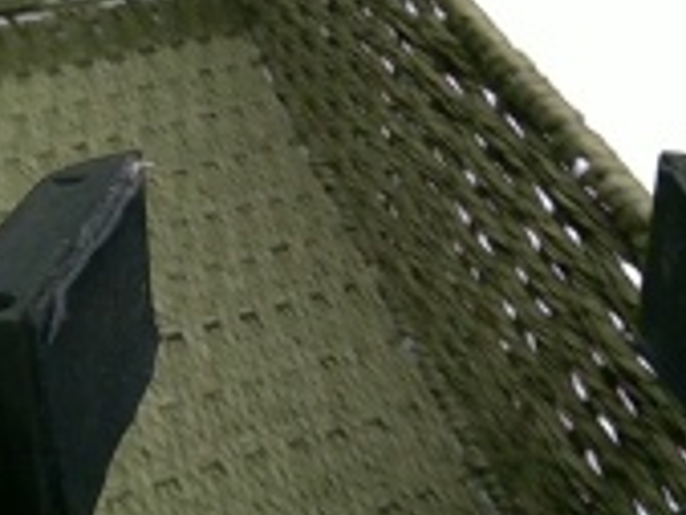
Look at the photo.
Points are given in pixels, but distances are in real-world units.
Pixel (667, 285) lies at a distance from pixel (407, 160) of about 13.9 cm.
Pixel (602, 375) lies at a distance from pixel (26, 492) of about 12.1 cm.
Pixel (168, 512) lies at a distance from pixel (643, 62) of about 27.2 cm.
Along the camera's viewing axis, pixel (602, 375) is 17.0 cm out.
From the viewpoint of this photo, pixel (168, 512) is 23.3 cm away.
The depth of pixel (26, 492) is 7.7 cm.
